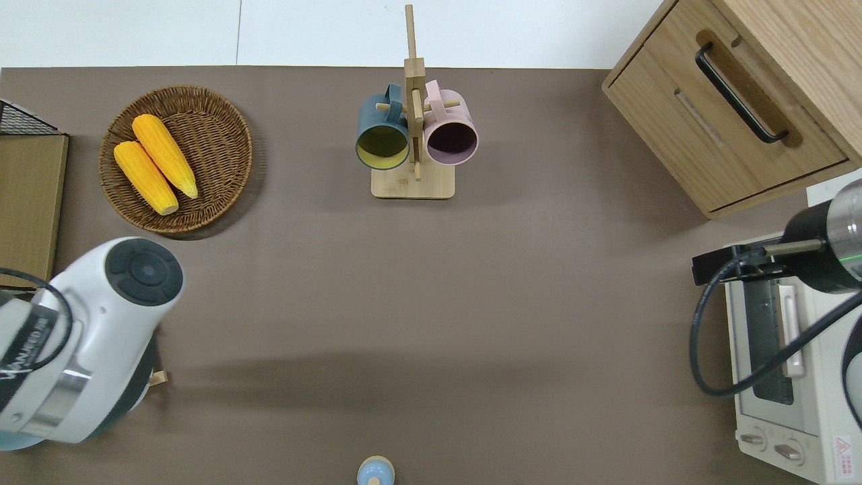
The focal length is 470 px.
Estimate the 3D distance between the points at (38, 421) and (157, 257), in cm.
15.3
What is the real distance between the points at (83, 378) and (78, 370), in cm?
0.8
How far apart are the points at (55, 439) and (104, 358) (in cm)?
7.6
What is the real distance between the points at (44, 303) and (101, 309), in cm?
11.0
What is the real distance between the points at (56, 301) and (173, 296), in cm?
10.5
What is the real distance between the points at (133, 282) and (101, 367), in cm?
7.3
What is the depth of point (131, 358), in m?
0.41
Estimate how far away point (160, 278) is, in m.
0.43
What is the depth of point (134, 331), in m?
0.41
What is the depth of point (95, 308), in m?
0.40
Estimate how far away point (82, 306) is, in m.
0.41
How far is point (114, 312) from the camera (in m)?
0.40
